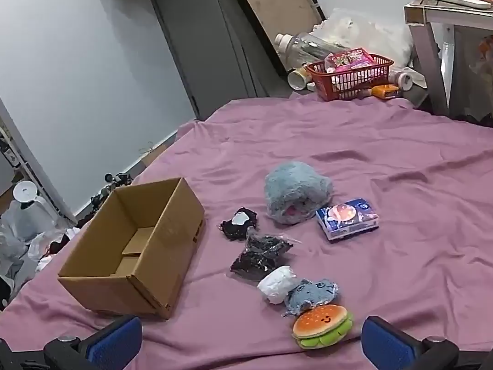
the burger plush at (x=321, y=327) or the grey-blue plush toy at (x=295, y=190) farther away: the grey-blue plush toy
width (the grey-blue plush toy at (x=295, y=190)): 0.089m
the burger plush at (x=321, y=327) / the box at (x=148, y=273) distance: 0.220m
